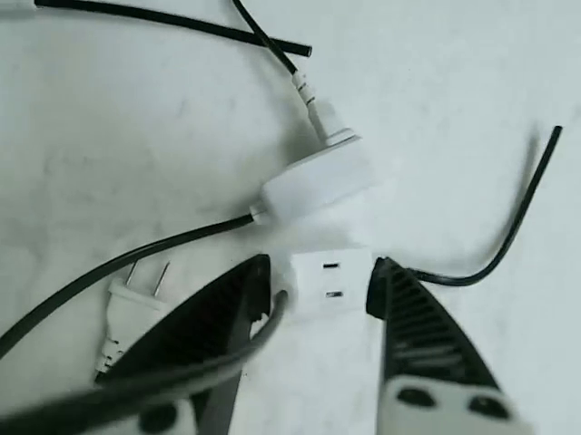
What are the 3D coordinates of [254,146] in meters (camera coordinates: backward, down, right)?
(-0.194, -0.034, -0.021)

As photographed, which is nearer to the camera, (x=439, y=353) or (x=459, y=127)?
(x=439, y=353)

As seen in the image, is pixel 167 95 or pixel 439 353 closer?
pixel 439 353

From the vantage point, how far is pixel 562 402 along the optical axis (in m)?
0.194

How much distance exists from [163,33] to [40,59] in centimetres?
5.8

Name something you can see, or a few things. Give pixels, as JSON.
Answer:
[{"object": "white socket", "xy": [331, 284]}]

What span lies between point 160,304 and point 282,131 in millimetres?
97

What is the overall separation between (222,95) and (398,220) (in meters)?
0.103

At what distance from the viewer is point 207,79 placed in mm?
196

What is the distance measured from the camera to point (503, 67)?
20.7 centimetres

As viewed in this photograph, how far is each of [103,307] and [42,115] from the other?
9.2 centimetres

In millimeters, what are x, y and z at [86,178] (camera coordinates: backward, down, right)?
(-187, -18, -96)

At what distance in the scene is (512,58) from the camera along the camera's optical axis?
0.681 ft

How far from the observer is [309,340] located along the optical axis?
0.616 feet

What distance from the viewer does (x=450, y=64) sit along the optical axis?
205 millimetres

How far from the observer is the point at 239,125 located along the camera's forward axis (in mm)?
195

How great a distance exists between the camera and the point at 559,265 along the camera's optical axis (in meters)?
0.200
